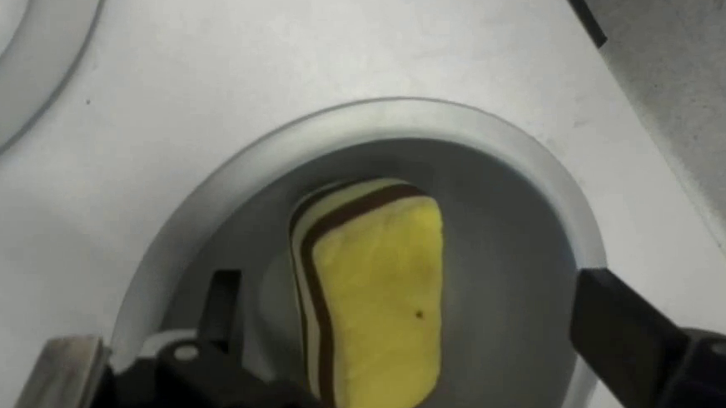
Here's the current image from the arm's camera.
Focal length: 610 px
**Question:** is the sink at <506, 277> further away than 0.1 m from cam
Return a boolean.
**Answer:** True

**Question:** Guess how far the surface at <545, 22> is from the lens. Report lengths in metres.
**Answer:** 0.189

**Question:** How far does the sink at <506, 277> sit from the surface at <150, 6> (metres)?
**Answer:** 0.131

